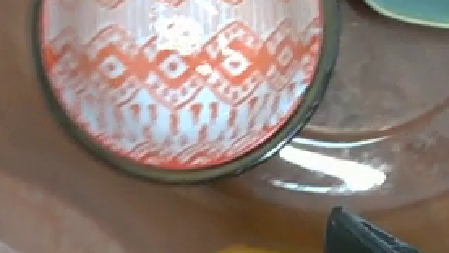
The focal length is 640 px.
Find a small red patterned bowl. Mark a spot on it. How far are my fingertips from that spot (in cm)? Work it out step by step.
Where the fingertips would meet: pixel (157, 224), depth ≈ 14.9 cm
Small red patterned bowl: pixel (188, 4), depth ≈ 31.0 cm
Forward = object depth − fingertip depth = 31.0 − 14.9 = 16.1 cm
Right of the fingertips ≈ 1.4 cm
Down from the fingertips ≈ -8.8 cm
Total distance = √(forward² + right² + down²) = √(16.1² + 1.4² + (-8.8)²) = 18.4 cm
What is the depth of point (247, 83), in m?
0.30
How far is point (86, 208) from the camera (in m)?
0.35
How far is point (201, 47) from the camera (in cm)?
31.3
